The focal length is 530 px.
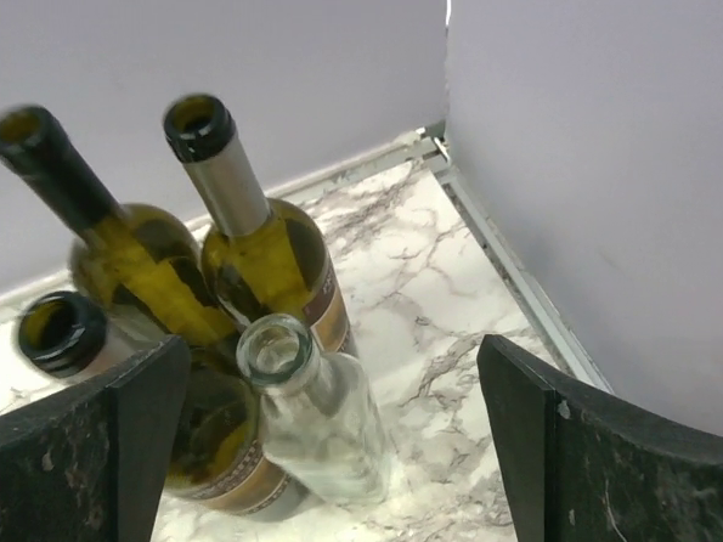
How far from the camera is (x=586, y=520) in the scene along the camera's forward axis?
3.28 inches

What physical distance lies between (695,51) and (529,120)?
0.563 ft

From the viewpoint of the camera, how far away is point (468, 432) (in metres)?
0.422

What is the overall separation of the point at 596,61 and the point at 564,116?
0.185 ft

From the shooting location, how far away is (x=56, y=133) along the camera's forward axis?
227 millimetres

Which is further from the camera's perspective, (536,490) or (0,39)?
(0,39)

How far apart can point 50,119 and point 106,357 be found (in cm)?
11.5

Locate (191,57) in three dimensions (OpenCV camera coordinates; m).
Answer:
(-0.137, -0.172, 0.424)

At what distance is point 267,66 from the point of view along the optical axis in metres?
0.459

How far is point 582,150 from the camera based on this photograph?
1.242ft

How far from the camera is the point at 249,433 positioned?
26.3 centimetres

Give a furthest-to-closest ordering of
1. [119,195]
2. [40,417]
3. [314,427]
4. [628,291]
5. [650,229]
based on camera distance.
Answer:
[119,195] → [628,291] → [650,229] → [314,427] → [40,417]

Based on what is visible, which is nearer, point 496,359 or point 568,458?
point 568,458

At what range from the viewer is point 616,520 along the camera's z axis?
7.4 cm

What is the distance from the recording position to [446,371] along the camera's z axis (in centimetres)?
45.0

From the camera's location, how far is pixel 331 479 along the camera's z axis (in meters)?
0.297

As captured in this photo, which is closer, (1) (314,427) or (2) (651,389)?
(1) (314,427)

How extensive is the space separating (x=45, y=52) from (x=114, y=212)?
189 mm

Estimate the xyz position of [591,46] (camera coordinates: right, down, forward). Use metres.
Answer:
(0.142, -0.139, 0.329)

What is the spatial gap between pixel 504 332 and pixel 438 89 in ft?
0.884

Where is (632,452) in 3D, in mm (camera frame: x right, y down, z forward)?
(36, 25, 71)

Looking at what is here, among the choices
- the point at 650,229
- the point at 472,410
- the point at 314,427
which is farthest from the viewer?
the point at 472,410

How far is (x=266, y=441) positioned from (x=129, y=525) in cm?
14.9
